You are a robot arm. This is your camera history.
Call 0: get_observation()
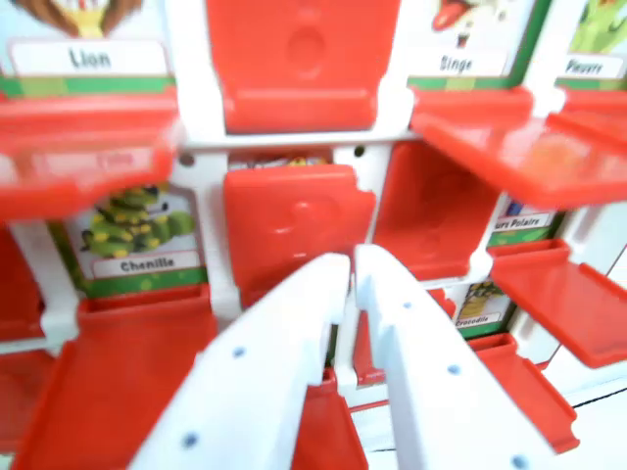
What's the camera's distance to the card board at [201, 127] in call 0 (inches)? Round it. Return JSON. {"result_in": 2}
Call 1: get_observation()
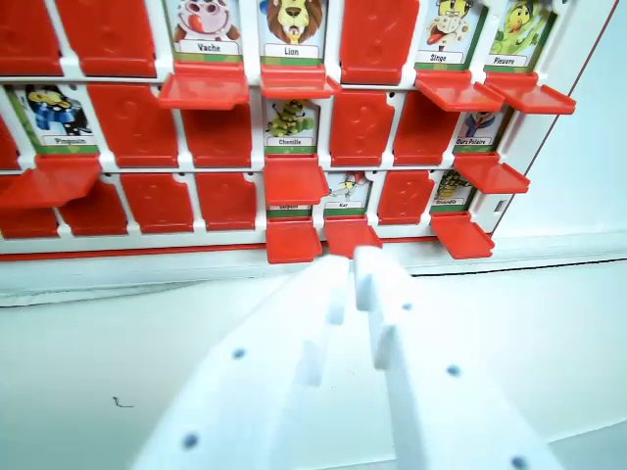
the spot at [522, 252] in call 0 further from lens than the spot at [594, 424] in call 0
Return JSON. {"result": false}
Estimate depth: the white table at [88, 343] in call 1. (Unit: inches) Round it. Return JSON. {"result_in": 8}
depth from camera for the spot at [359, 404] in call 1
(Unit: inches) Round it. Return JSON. {"result_in": 9}
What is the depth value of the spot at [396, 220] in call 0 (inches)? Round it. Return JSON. {"result_in": 3}
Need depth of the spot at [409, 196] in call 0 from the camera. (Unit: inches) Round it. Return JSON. {"result_in": 3}
